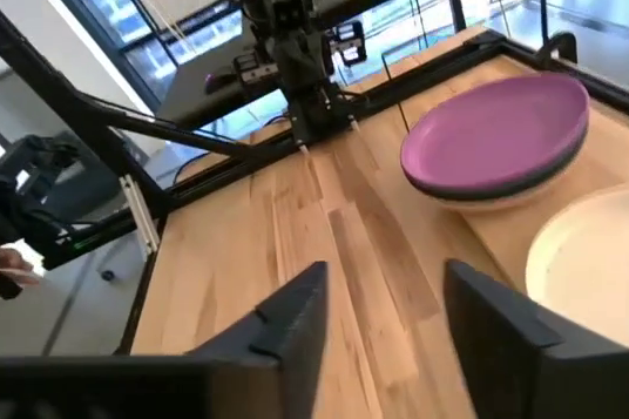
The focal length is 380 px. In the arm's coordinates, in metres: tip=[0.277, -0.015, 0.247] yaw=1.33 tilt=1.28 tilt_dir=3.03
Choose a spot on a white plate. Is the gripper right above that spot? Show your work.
White plate: pixel (626, 263)
Where the gripper would land: below the picture
Offset right in the picture ~ 0.143 m
Offset up in the picture ~ 0.140 m
Picture right, in the arm's axes = (cos(yaw), sin(yaw)) = (cos(1.33), sin(1.33)) = (0.238, 0.971)
Picture up, in the arm's axes = (-sin(yaw), cos(yaw)) = (-0.971, 0.238)
Move = offset right * picture right + offset up * picture up = 0.143 * (0.238, 0.971) + 0.140 * (-0.971, 0.238) = (-0.102, 0.172) m
Goal = tip + move = (0.277, -0.015) + (-0.102, 0.172) = (0.175, 0.157) m
Distance to move = sqrt((-0.102)**2 + 0.172**2) = 0.200 m
Lined up (within 0.02 m)? 0.200 >= 0.02, so no
